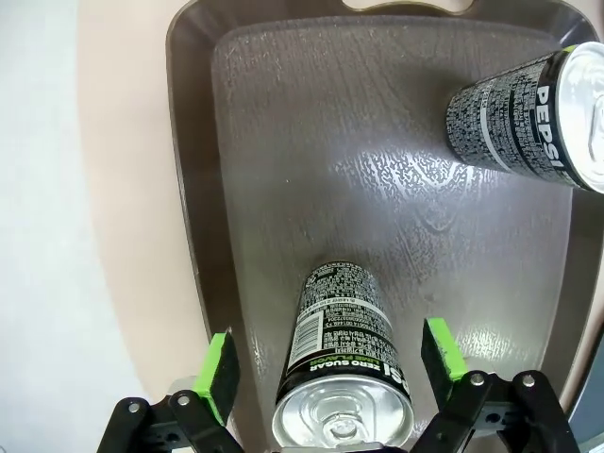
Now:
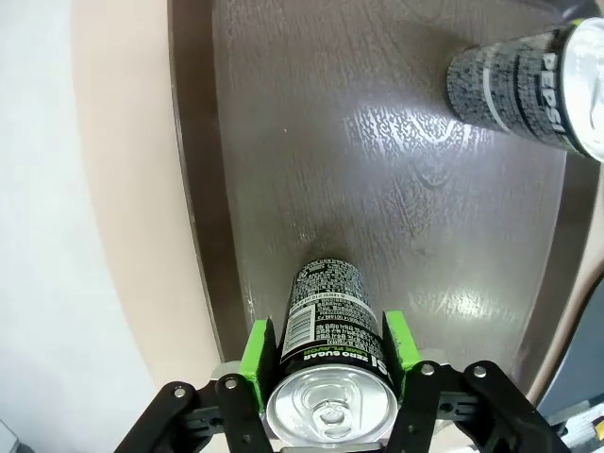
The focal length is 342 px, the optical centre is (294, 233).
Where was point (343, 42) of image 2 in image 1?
[341, 90]
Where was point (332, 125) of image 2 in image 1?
[333, 175]
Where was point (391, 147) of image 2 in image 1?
[393, 194]
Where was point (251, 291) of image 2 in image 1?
[258, 342]
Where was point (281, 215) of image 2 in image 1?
[285, 266]
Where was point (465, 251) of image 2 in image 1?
[475, 294]
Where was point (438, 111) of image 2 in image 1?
[439, 155]
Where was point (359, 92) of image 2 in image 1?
[358, 140]
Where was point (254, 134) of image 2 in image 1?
[256, 186]
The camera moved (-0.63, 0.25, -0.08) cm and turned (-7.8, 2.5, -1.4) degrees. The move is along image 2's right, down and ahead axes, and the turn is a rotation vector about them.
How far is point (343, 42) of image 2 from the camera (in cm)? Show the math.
Same point in image 1: (341, 90)
Lens distortion: too large to triangulate
Depth ≈ 16.9 cm
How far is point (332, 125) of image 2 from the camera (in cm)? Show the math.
Same point in image 1: (333, 175)
Lens distortion: small
Without the rotation = (333, 175) rotated by (7.8, -2.5, 1.4) degrees = (321, 127)
Disparity in x = 321 - 332 = -11 px
Pixels from centre = 321 - 294 = 27 px
Depth = (focal length * move right - pixels from centre * move ahead) / disparity = (342 * (-0.63) - 27 * (-0.08)) / (-11) = (-215.46 - (-2.16)) / (-11) = -213.3 / (-11) = 19.4 cm
